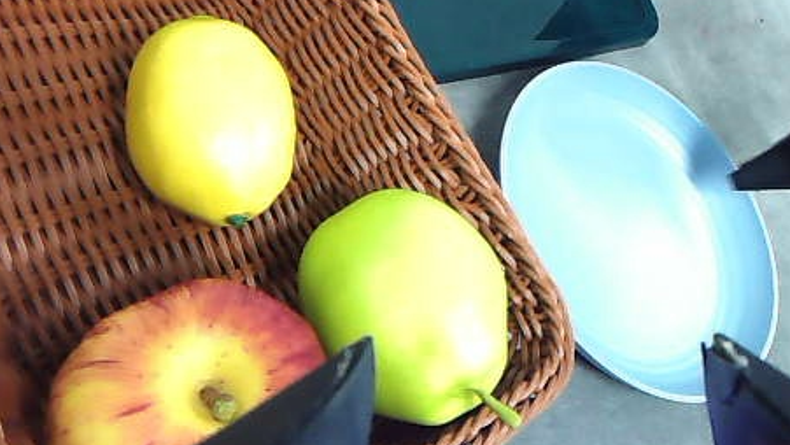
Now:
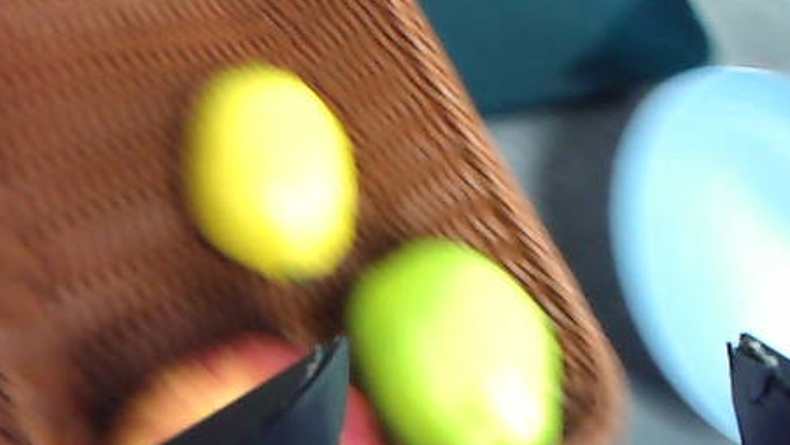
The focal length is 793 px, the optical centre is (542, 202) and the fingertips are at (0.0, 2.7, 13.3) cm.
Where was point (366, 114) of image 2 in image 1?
[314, 68]
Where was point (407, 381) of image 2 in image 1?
[361, 323]
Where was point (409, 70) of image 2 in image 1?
[359, 27]
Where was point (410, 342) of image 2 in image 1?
[365, 285]
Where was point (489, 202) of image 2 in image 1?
[444, 154]
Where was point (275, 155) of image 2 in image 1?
[219, 100]
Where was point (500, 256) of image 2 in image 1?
[455, 204]
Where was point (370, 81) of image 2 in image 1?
[318, 36]
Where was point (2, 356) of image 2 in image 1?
out of view
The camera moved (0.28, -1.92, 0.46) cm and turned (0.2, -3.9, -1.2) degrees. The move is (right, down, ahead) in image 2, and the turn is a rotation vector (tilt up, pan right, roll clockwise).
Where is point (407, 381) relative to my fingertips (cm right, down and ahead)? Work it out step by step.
In image 1: (361, 323)
Lens distortion: small
Without the rotation = (361, 323) rotated by (-0.2, 3.9, 1.2) degrees = (414, 321)
Parallax in y = 321 - 381 = -60 px
Pixels from centre = 321 - 202 = 119 px
Depth = (focal length × move down - pixels from centre × move ahead) / parallax = (793 × (-1.92) - 119 × 0.46) / (-60) = (-1522.56 - 54.74) / (-60) = -1577.3 / (-60) = 26.3 cm
Right of the camera = (x - centre x) × depth / focal length = (407 - 542) × 26.3 / 793 = -4.5 cm
Down from the camera = (y - centre y) × depth / focal length = (381 - 202) × 26.3 / 793 = 5.9 cm
From the fingertips = (right, down, depth) - fingertips = (-4.5, 5.9, 26.3) - (0.0, 2.7, 13.3) = (-4.5, 3.2, 13.0) cm
Between the fingers? no
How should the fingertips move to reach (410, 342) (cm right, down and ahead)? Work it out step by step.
In image 1: (365, 285)
Lens distortion: small
Without the rotation = (365, 285) rotated by (-0.2, 3.9, 1.2) degrees = (419, 284)
Parallax in y = 284 - 342 = -58 px
Pixels from centre = 284 - 202 = 82 px
Depth = (focal length × move down - pixels from centre × move ahead) / parallax = (793 × (-1.92) - 82 × 0.46) / (-58) = (-1522.56 - 37.72) / (-58) = -1560.28 / (-58) = 26.9 cm
Right of the camera = (x - centre x) × depth / focal length = (410 - 542) × 26.9 / 793 = -4.5 cm
Down from the camera = (y - centre y) × depth / focal length = (342 - 202) × 26.9 / 793 = 4.7 cm
From the fingertips = (right, down, depth) - fingertips = (-4.5, 4.7, 26.9) - (0.0, 2.7, 13.3) = (-4.5, 2.0, 13.6) cm
Between the fingers? no
